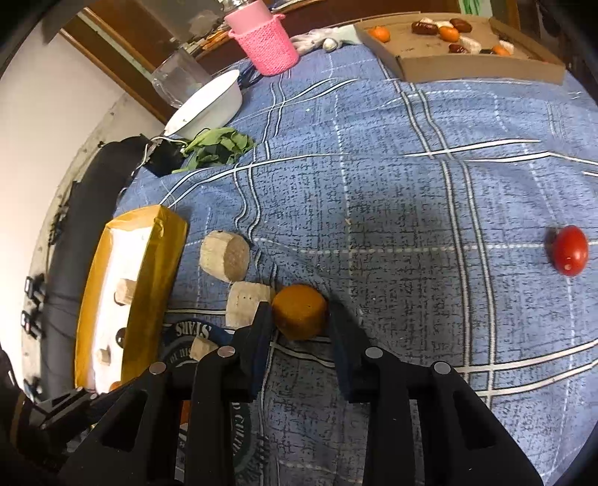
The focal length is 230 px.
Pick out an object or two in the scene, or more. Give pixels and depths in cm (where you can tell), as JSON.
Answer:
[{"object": "red tomato", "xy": [570, 249]}, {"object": "darker orange fruit", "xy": [299, 316], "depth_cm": 11.5}, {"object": "cardboard box", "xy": [482, 71]}]

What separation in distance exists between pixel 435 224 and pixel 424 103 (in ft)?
0.369

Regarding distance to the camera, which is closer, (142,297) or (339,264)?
(339,264)

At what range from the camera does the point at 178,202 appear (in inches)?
10.17

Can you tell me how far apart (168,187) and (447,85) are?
0.342 m

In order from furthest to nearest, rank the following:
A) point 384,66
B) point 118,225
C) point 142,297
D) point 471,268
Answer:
point 118,225
point 384,66
point 142,297
point 471,268

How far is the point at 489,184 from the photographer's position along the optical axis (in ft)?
0.355

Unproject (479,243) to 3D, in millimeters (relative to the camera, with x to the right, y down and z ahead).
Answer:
(108, -3, 104)

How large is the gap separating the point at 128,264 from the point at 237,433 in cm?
28.2

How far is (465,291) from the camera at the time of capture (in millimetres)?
101

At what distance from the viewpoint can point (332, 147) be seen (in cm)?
18.0

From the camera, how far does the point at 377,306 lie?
121 millimetres

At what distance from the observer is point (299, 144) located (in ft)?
0.650

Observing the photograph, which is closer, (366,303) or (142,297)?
(366,303)

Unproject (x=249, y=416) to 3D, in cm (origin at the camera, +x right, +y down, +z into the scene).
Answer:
(-3.2, 11.3, 12.3)

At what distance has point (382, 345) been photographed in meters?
0.111

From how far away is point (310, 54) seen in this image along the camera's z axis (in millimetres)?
298

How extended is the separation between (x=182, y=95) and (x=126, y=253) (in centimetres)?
31.1
